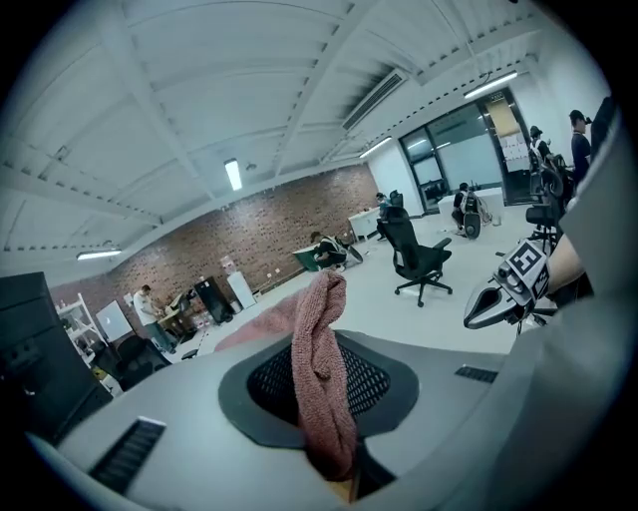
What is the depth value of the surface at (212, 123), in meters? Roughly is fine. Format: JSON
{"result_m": 1.35}

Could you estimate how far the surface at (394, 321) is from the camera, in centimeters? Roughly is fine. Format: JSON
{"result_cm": 138}

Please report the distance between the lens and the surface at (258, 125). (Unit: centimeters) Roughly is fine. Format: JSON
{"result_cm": 183}

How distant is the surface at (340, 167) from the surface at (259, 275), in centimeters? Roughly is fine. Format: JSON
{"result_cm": 407}

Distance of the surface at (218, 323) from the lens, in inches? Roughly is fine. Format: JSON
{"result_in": 113}

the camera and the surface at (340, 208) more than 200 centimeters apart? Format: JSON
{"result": true}

